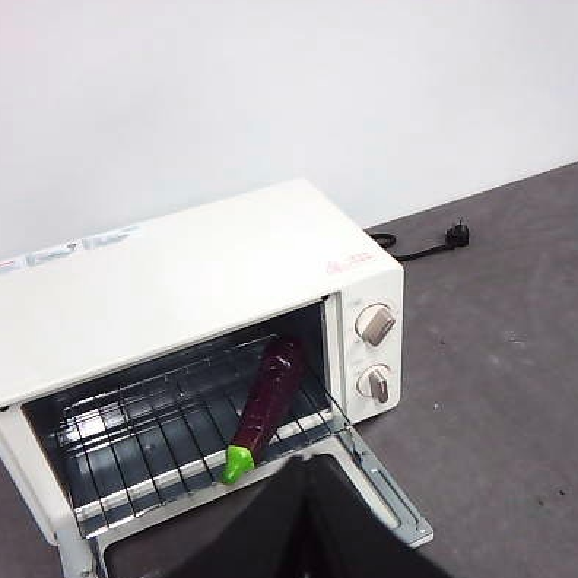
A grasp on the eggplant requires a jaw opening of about 3 cm.
